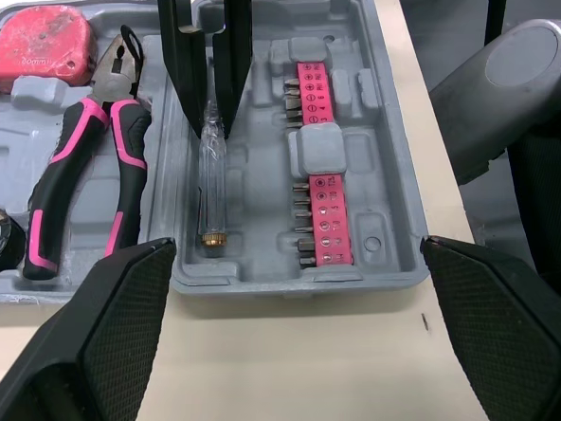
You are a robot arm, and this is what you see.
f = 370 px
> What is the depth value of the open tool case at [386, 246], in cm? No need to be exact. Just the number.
17
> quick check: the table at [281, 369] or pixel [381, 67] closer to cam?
table at [281, 369]
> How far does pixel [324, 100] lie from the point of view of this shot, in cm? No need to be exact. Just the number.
20
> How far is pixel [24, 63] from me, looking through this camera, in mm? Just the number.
220
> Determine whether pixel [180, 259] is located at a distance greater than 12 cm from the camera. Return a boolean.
true
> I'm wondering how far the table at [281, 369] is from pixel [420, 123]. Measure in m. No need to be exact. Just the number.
0.15
